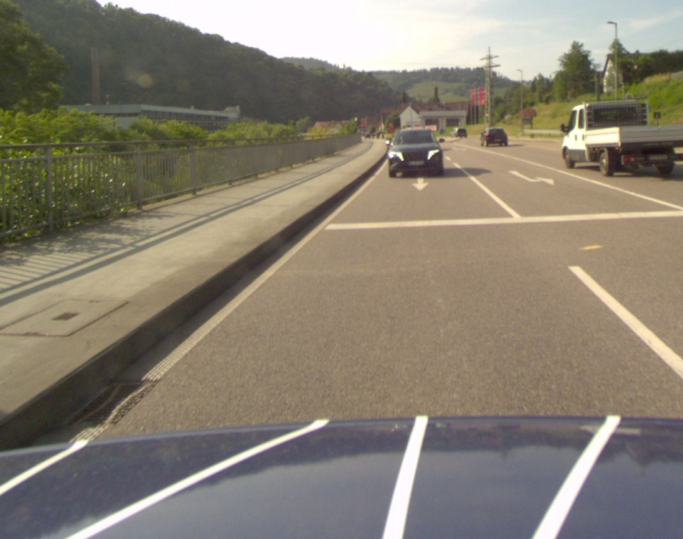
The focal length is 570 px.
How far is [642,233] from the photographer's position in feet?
26.2

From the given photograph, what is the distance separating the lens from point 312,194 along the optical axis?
14003mm

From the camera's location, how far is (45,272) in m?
6.95

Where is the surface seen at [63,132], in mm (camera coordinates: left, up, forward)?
(29260, 14989, 63954)

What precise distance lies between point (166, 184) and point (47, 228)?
345 centimetres

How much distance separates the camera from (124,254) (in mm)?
7692

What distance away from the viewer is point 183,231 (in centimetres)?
917

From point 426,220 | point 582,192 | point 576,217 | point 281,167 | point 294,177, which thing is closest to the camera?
point 576,217

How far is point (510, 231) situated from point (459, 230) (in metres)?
0.83

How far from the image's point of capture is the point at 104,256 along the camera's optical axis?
7598mm

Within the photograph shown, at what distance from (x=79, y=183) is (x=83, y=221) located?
2.21 feet

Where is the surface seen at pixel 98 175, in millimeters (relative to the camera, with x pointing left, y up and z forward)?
(4100, 1681, 10352)

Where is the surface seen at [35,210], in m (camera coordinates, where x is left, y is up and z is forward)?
(3.92, 0.85, 8.09)

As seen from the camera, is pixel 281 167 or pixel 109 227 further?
pixel 281 167

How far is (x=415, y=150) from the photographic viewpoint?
1818 cm

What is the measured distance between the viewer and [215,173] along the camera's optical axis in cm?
1410

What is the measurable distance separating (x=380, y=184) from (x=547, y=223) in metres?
8.98

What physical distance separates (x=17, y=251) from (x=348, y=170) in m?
14.1

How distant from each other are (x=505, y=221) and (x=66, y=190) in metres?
6.92

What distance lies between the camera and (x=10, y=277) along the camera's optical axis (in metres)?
6.72

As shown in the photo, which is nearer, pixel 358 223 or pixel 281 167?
pixel 358 223

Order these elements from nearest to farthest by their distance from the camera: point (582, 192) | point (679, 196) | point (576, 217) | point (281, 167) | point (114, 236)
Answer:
point (114, 236), point (576, 217), point (679, 196), point (582, 192), point (281, 167)

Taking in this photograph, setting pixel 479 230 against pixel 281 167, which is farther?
pixel 281 167
